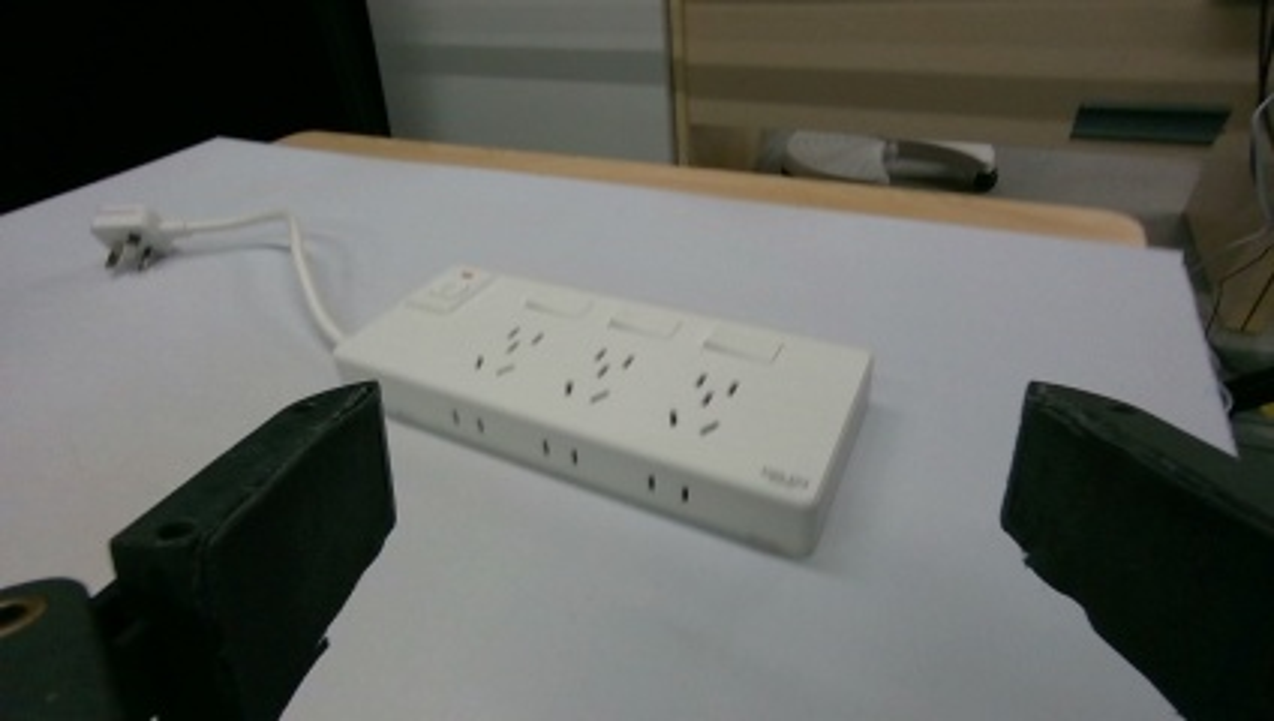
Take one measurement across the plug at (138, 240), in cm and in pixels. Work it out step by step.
Actual span ≈ 4.2 cm
Edge pixels: (138, 205), (138, 268)
Span in the image = 268 − 205 = 63 px
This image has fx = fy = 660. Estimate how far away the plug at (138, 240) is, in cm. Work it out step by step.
Distance = focal length × actual span ÷ span in the image = 660 × 4.2 ÷ 63 = 44.0 cm
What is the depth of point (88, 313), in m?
0.383
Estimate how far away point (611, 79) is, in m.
1.527
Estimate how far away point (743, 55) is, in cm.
140.0
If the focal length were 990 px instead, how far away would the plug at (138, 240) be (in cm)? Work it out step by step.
Distance = focal length × actual span ÷ span in the image = 990 × 4.2 ÷ 63 = 66.0 cm
